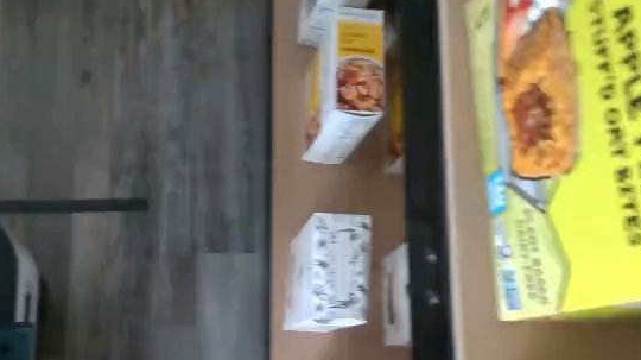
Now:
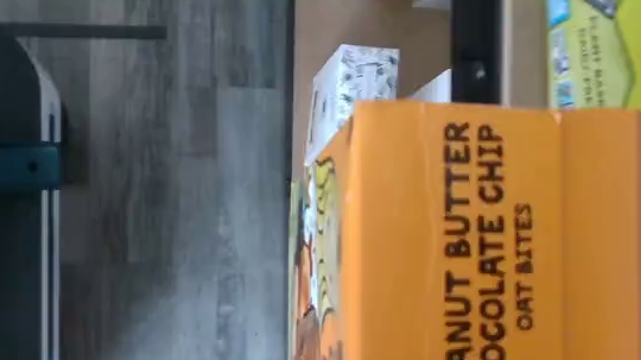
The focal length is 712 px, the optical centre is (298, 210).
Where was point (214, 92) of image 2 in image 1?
[194, 259]
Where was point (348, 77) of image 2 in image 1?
[322, 244]
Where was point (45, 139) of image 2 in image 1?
[19, 319]
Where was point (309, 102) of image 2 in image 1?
[286, 267]
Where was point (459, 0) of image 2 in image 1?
[410, 188]
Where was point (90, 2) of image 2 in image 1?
[76, 179]
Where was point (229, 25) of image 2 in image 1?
[209, 195]
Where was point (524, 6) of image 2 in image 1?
[466, 197]
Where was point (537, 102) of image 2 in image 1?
[487, 287]
